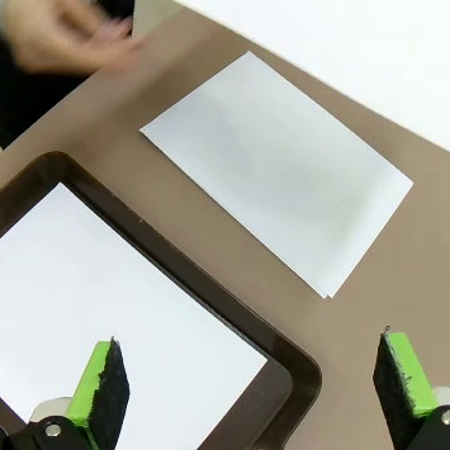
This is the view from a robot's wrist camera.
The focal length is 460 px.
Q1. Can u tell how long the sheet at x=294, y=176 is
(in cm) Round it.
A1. Approx. 30 cm

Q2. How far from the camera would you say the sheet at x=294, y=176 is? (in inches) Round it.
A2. Approx. 22 in

